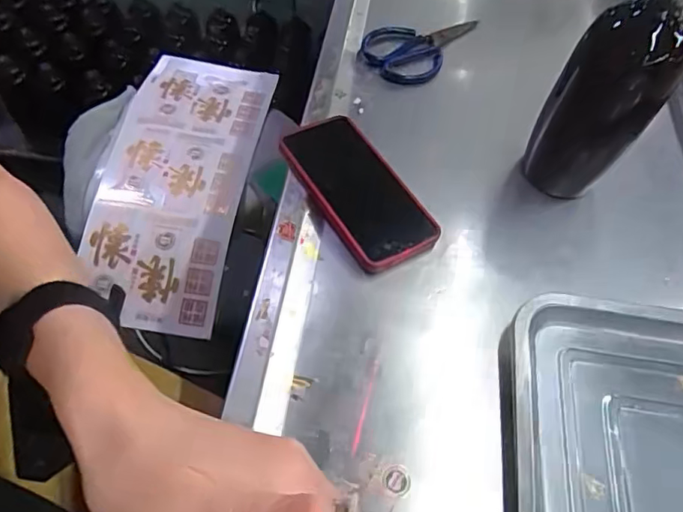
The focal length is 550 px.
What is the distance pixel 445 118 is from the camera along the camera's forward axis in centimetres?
138.6

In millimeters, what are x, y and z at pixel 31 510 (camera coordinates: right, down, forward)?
(-203, 166, 360)

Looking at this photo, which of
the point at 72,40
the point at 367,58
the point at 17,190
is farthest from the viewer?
the point at 72,40

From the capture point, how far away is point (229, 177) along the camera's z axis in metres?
0.810

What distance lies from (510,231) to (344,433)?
246mm

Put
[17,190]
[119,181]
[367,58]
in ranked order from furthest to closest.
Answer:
1. [119,181]
2. [367,58]
3. [17,190]

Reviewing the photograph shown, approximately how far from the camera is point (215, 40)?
1280 millimetres

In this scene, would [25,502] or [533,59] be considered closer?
[25,502]

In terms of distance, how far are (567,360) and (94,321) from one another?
0.343 metres

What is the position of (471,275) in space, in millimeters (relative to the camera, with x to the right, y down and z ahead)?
(114, 17, 474)

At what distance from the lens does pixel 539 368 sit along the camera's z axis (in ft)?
1.385

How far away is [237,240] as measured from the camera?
0.787m

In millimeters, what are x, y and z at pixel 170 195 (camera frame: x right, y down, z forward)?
(-248, -89, 794)

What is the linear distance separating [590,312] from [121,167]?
682 mm

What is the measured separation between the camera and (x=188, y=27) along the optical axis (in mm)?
1309

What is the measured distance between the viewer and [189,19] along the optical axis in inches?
51.32

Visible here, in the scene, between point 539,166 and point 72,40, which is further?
point 72,40

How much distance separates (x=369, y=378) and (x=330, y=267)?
0.104 m

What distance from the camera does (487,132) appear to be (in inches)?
53.48

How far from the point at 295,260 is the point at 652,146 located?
0.491m

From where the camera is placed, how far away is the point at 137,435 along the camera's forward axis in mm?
225

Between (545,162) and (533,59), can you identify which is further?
(533,59)

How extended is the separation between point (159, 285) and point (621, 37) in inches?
23.89
